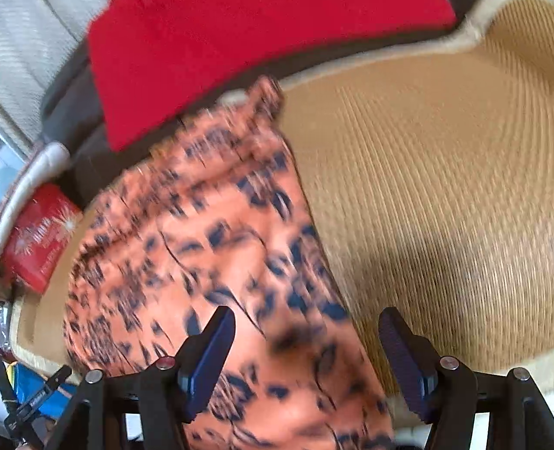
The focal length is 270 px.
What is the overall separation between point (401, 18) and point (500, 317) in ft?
1.759

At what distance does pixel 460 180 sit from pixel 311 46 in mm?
413

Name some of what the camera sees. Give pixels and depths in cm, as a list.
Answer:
- mat (473, 202): 16.2 cm
- garment (196, 262): 23.0 cm

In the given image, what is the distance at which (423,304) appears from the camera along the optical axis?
5.76 inches

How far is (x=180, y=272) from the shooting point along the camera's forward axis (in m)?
0.235

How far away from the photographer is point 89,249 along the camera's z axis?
1.216 ft

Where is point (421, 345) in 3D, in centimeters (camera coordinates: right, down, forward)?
(4.7, 4.0, 7.2)

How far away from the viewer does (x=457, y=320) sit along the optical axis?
0.130 metres

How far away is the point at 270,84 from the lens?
335 mm

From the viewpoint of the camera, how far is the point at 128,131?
23.75 inches

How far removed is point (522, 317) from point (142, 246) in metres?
0.359

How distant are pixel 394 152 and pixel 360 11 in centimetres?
38.6

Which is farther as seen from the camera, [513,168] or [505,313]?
[513,168]

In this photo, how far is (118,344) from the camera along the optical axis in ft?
0.841

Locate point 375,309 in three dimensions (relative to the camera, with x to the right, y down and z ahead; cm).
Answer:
(6.5, 5.6, 16.1)

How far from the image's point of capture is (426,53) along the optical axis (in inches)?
12.71

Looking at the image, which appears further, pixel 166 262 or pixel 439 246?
pixel 166 262

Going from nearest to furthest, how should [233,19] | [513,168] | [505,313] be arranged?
[505,313]
[513,168]
[233,19]
